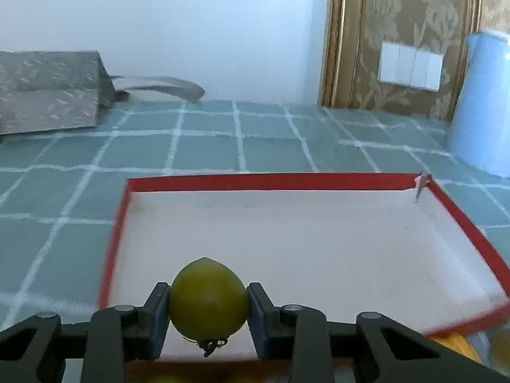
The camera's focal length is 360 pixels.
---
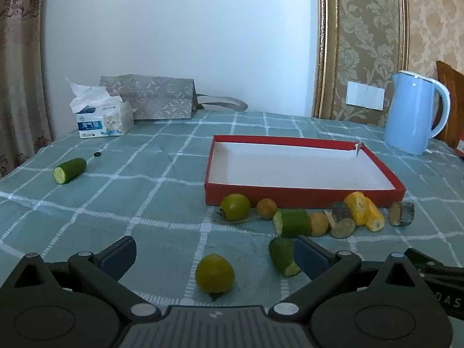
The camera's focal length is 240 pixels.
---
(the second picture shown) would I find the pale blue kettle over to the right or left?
right

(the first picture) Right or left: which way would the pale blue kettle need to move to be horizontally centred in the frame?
left

